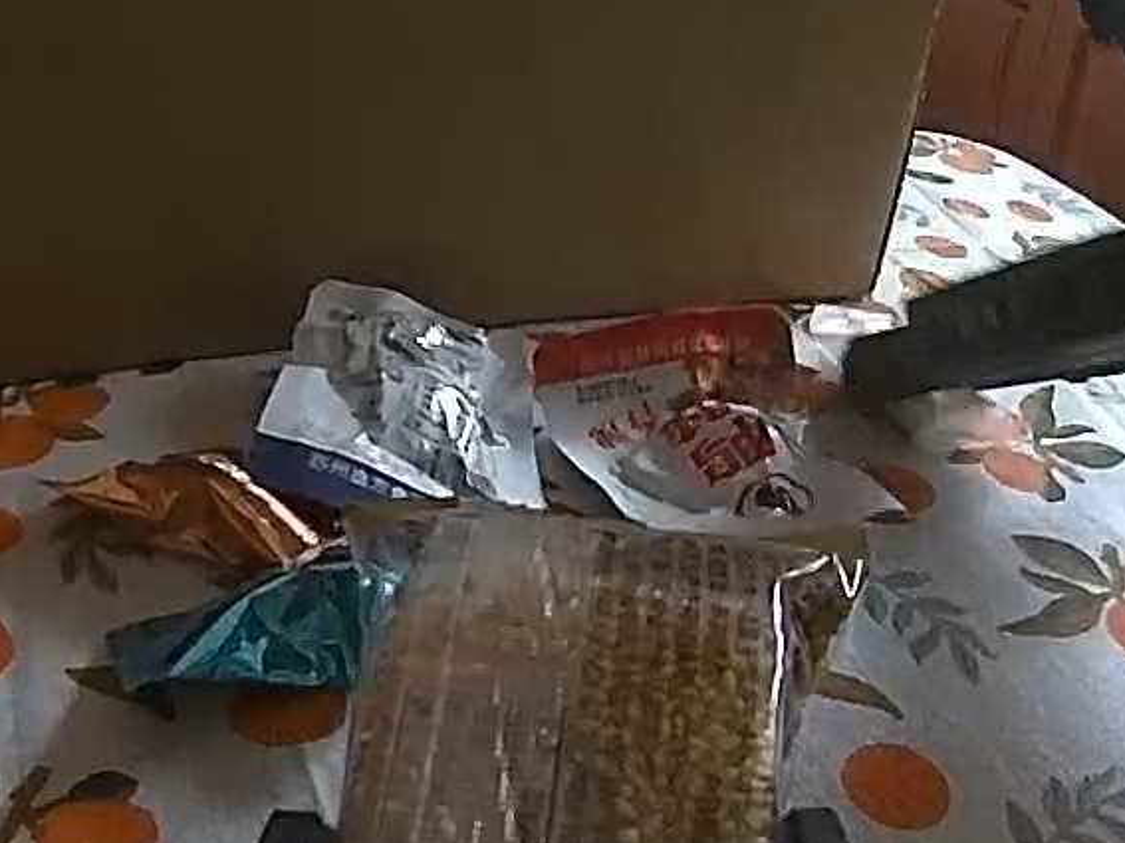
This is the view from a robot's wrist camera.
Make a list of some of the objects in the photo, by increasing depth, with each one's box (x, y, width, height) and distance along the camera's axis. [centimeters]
1. teal foil wrapper: [107, 551, 290, 141]; 20.7 cm
2. brown foil wrapper: [58, 452, 265, 117]; 23.6 cm
3. red white snack packet: [534, 305, 359, 227]; 28.6 cm

